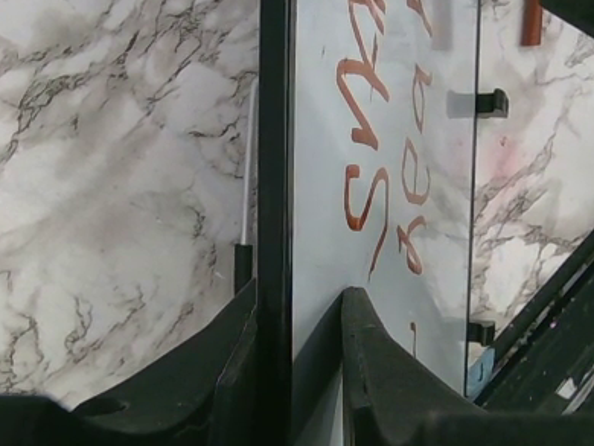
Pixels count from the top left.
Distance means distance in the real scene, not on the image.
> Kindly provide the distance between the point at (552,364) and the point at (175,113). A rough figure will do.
approximately 13 inches
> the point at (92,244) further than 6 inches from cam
yes
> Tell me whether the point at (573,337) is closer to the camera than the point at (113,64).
no
